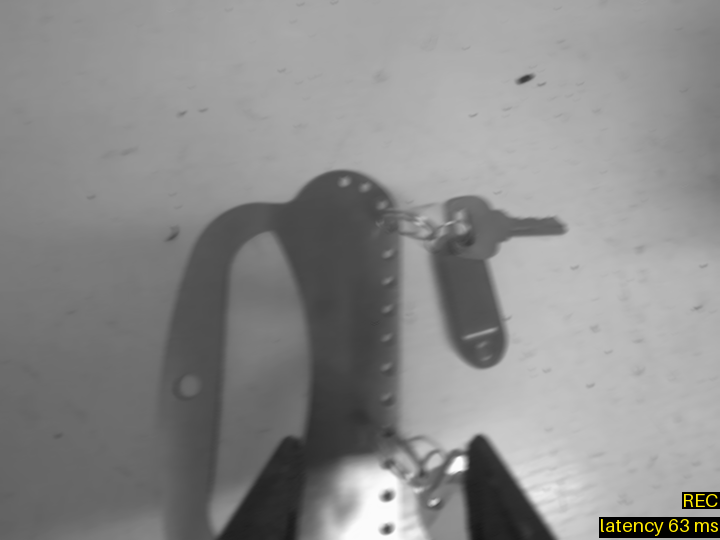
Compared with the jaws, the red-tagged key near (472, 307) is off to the right.
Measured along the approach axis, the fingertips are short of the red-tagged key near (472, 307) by six centimetres.
